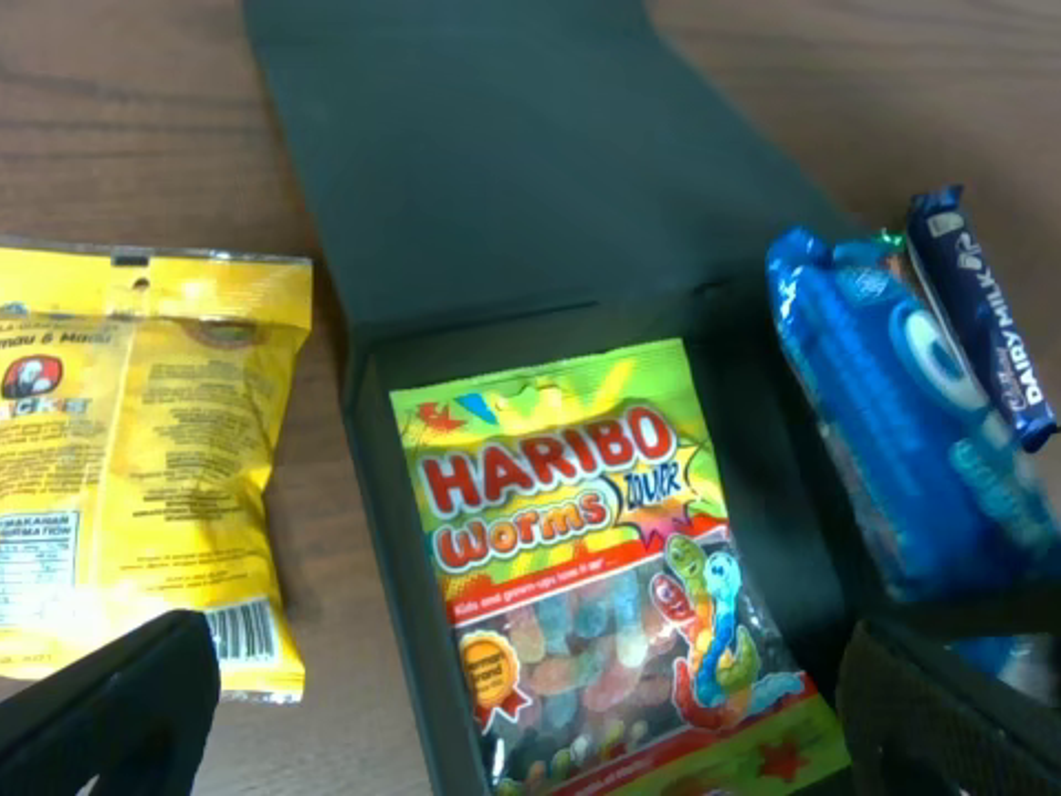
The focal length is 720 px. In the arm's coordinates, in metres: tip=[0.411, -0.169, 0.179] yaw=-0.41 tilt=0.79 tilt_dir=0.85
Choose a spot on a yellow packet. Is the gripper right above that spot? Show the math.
Yellow packet: pixel (131, 341)
Where the gripper would land: (369, 625)
Offset right in the picture ≈ -0.089 m
Offset up in the picture ≈ 0.091 m
Picture right, in the arm's axes = (cos(yaw), sin(yaw)) = (cos(-0.41), sin(-0.41)) = (0.917, -0.399)
Picture up, in the arm's axes = (-sin(yaw), cos(yaw)) = (0.399, 0.917)
Move = offset right × picture right + offset up × picture up = -0.089 × (0.917, -0.399) + 0.091 × (0.399, 0.917) = (-0.045, 0.119) m
Target = tip + move = (0.411, -0.169) + (-0.045, 0.119) = (0.366, -0.050) m
Distance to move = √((-0.045)² + 0.119²) = 0.127 m
Lined up (within 0.02 m)? 0.127 ≥ 0.02, so no
